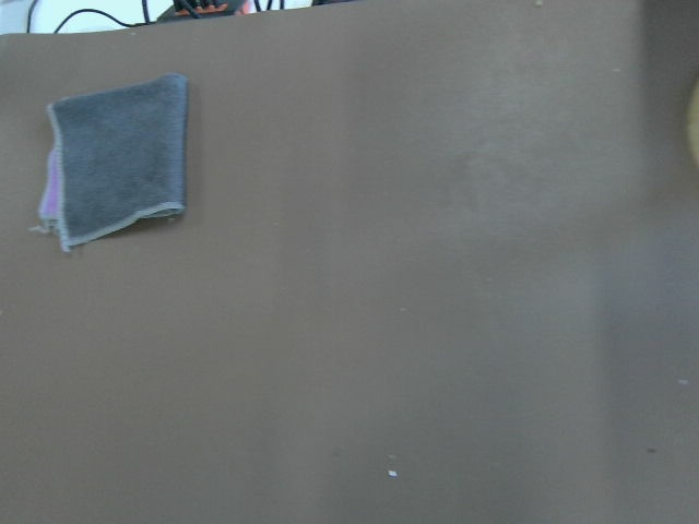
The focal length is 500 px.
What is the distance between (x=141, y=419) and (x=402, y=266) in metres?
0.214

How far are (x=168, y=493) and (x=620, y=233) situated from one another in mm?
343

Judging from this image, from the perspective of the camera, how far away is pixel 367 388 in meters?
0.329

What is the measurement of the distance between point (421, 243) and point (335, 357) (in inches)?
3.79

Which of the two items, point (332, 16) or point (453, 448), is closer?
point (453, 448)

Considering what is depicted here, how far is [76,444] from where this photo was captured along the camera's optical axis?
0.365 metres

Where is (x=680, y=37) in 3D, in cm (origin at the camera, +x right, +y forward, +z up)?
(22.4, 34.1, 15.1)

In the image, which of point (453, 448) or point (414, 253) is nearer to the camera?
point (453, 448)

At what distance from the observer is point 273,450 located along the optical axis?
33.3 cm

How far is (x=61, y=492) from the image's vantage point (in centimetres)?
35.8

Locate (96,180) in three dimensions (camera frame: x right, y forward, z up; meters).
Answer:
(-0.206, 0.409, 0.065)

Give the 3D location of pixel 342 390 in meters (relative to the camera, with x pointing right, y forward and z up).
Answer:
(-0.006, 0.333, -0.086)

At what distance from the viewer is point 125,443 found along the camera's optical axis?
35.7 centimetres

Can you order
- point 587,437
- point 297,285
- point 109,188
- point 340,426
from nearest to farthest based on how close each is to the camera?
1. point 587,437
2. point 340,426
3. point 297,285
4. point 109,188

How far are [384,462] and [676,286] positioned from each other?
207 mm

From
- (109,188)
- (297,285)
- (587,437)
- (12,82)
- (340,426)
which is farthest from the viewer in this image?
(12,82)

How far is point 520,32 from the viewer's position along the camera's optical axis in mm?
368

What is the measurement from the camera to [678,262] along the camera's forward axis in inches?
12.07

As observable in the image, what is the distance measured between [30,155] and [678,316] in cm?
51.5

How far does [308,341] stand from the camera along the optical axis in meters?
0.346

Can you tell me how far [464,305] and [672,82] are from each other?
0.203 metres

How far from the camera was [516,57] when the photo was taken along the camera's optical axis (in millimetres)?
364

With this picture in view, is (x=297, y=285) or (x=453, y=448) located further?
(x=297, y=285)
